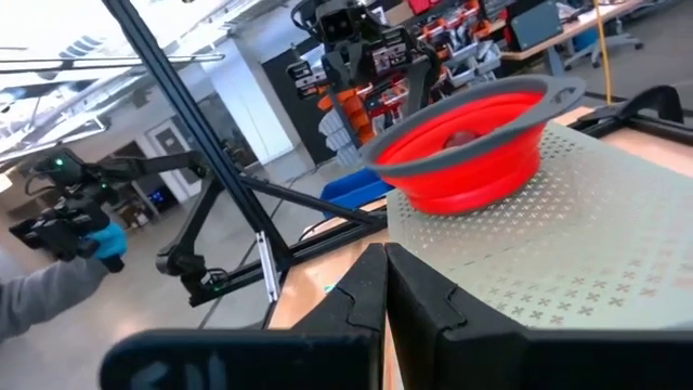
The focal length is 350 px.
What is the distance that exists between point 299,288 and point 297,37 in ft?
15.854

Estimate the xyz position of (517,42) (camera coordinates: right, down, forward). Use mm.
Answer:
(969, -881, 1985)

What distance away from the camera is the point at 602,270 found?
21.1 cm

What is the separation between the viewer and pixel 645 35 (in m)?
3.489

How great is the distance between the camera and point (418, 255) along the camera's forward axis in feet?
1.057

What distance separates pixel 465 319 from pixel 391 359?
41.2 centimetres

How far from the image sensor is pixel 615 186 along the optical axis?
271 mm

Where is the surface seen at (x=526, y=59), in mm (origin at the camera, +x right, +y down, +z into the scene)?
(1025, -788, 1985)

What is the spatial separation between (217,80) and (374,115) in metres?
3.656

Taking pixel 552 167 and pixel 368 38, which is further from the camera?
pixel 368 38

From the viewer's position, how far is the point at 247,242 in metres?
3.796

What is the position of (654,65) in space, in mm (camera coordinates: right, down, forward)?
(2470, -1055, 2783)

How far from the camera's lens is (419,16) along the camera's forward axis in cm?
201.5

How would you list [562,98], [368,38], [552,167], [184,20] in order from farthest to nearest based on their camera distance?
[184,20] → [368,38] → [552,167] → [562,98]

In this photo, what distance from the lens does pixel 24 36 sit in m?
3.170

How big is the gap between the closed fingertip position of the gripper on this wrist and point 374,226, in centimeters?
63.6

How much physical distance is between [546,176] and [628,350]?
1.124 ft

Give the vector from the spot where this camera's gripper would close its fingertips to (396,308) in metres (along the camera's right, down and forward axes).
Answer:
(0.001, 0.009, -0.024)

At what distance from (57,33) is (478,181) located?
4.478 metres

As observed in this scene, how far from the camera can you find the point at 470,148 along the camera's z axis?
0.902ft

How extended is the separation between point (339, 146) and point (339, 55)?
2.371m

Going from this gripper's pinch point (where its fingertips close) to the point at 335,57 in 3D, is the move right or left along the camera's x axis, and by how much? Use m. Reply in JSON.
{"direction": "left", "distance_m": 0.029}

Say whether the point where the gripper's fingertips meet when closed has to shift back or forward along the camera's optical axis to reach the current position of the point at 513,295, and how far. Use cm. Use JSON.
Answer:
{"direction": "forward", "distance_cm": 11.9}

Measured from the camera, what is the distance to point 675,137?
0.527 metres

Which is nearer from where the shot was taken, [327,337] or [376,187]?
[327,337]

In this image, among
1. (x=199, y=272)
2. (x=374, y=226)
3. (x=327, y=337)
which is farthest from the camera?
(x=199, y=272)

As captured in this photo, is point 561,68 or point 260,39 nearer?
point 561,68
